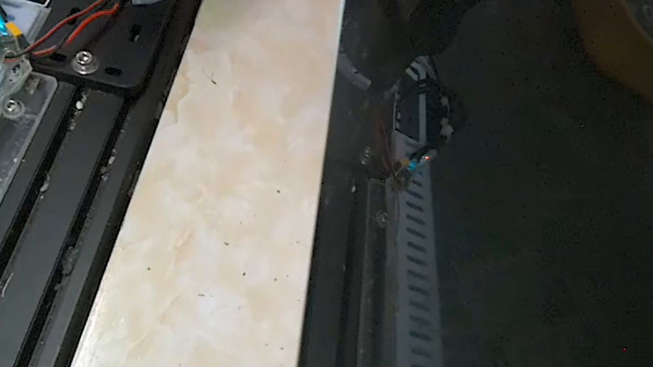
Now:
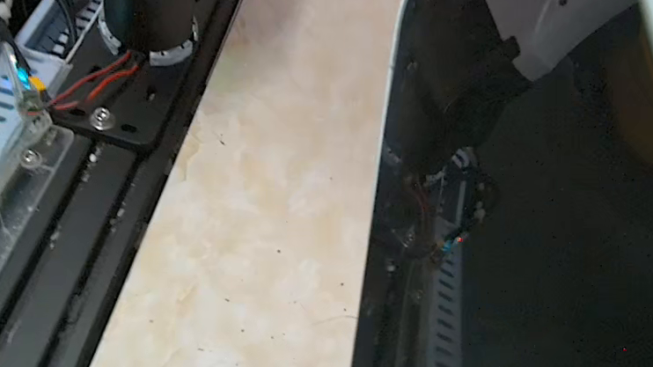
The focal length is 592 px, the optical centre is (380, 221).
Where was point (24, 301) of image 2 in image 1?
[15, 254]
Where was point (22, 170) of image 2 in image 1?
[4, 120]
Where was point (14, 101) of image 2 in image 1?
out of view
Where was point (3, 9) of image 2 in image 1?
out of view
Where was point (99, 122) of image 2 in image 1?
[81, 67]
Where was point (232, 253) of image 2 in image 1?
[229, 195]
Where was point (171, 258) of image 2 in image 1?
[165, 203]
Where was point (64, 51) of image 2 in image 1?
out of view
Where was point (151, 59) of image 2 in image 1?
out of view
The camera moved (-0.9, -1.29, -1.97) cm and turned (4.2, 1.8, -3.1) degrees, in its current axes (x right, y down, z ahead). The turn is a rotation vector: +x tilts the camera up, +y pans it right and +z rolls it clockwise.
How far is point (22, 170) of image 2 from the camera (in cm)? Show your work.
Same point in image 1: (4, 120)
Lens distortion: small, but non-square pixels can throw off triangulation
Depth by eye ≈ 37.5 cm
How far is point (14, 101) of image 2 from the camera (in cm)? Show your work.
Same point in image 1: out of view, so can't triangulate
Depth by eye ≈ 39.5 cm
